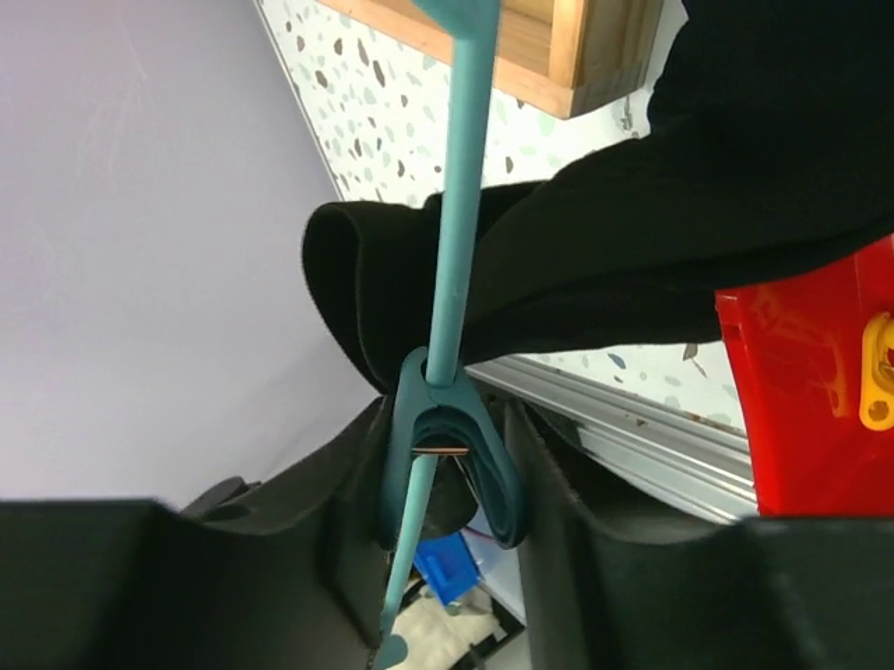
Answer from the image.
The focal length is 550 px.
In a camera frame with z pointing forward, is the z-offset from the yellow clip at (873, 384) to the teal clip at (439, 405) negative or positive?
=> Negative.
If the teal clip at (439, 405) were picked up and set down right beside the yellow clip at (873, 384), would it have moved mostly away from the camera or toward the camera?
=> Away from the camera.
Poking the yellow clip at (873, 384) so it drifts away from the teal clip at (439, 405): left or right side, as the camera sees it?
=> Left.
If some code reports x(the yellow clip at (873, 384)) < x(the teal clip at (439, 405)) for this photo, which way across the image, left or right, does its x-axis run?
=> Left.
